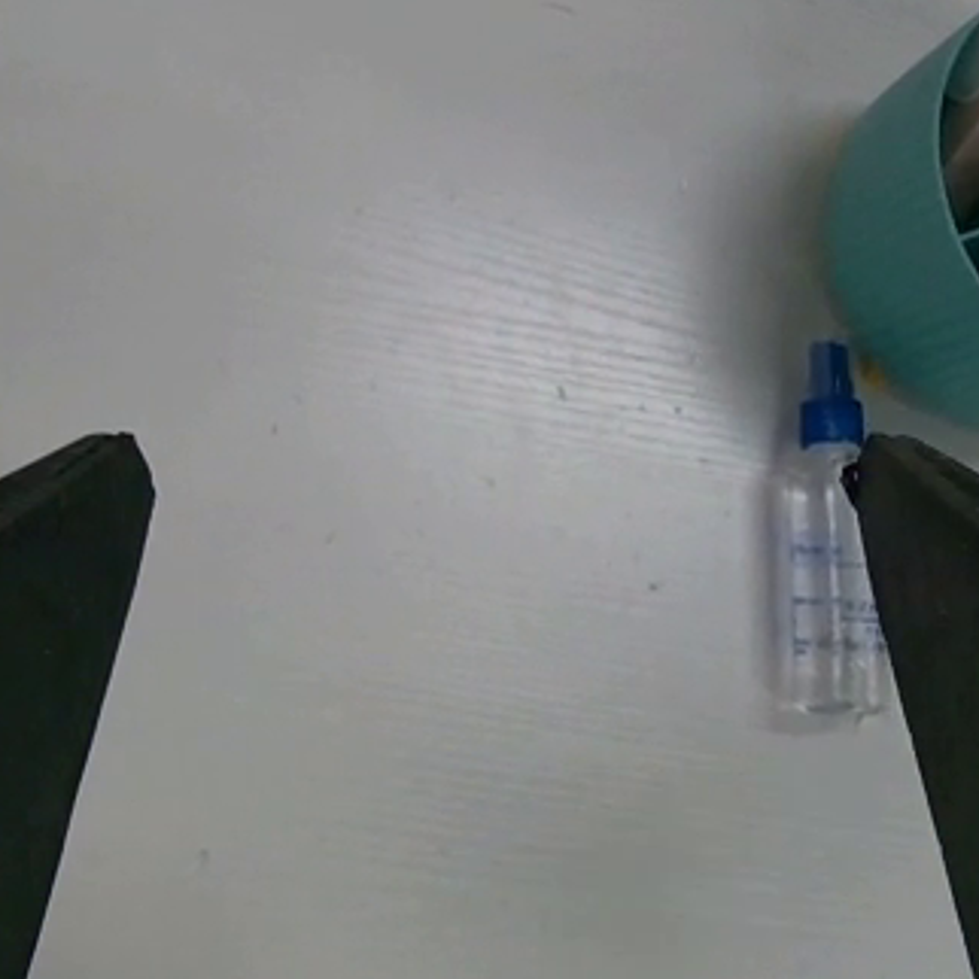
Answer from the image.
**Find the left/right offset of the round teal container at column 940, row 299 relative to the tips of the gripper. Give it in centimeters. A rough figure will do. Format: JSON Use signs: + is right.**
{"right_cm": 13}

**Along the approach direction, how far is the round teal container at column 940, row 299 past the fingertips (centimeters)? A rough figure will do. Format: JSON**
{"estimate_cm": 17}

